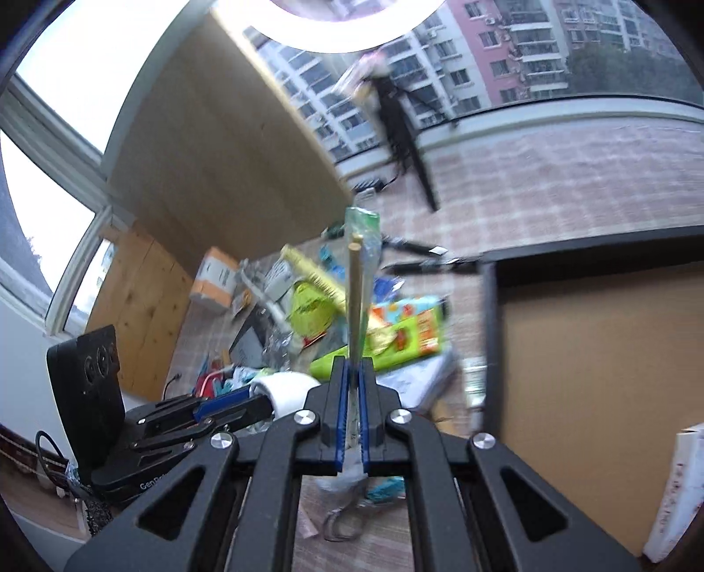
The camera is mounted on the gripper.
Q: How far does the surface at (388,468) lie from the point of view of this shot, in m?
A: 0.064
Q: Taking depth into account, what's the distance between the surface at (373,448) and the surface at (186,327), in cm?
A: 71.0
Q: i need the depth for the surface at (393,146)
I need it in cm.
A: 34.5
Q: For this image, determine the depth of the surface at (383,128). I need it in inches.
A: 12.4
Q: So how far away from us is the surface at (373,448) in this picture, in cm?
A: 6.9
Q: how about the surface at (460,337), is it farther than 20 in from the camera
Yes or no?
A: No
